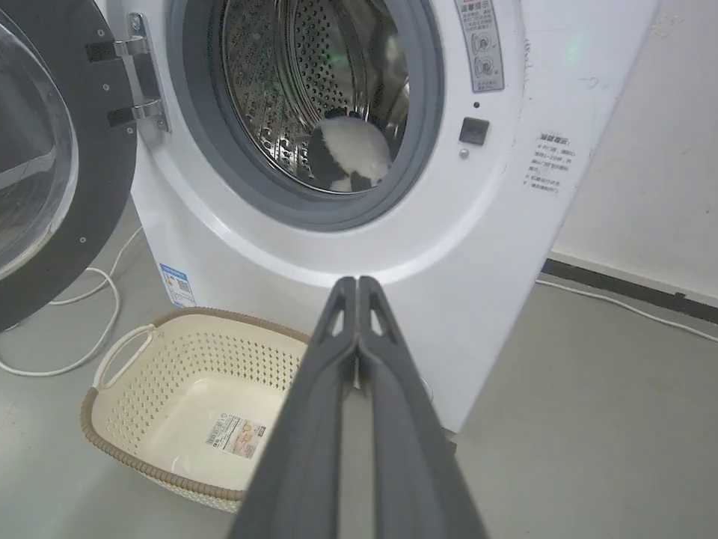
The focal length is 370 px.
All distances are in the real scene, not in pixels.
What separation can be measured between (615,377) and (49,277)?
0.945 m

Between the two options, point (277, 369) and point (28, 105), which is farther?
point (277, 369)

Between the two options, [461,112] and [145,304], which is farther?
[145,304]

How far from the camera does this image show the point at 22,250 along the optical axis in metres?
0.395

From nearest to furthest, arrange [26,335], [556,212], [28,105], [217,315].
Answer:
[556,212]
[28,105]
[217,315]
[26,335]

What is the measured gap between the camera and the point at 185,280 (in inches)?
26.50

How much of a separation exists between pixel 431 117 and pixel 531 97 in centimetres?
8.8

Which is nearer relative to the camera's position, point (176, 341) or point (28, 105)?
point (28, 105)

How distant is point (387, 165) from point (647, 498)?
66.4cm

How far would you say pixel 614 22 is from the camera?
0.781ft

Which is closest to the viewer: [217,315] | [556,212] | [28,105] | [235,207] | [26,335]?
[556,212]

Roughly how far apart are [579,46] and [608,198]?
25.95 inches

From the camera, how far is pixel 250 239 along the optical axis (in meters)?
0.553

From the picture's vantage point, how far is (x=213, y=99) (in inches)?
19.07

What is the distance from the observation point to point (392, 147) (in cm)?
66.1

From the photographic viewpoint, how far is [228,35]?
1.480 feet

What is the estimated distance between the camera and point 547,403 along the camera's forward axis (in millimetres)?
669

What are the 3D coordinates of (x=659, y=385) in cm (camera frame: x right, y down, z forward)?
(57.9, 22.3, 70.7)

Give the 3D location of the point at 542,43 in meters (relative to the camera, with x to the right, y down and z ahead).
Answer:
(0.132, -0.163, 0.261)

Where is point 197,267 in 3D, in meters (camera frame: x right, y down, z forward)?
(-0.284, -0.004, 0.631)

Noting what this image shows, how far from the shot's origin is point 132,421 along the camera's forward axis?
0.531 meters

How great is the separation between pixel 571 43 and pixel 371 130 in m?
0.427

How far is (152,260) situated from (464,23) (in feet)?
2.921
